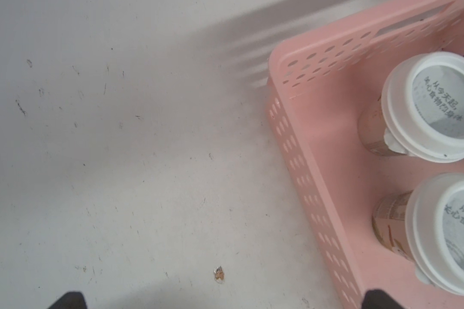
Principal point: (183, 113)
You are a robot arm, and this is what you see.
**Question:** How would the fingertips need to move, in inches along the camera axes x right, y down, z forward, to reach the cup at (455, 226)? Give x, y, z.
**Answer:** (6.4, 0.3, 3.6)

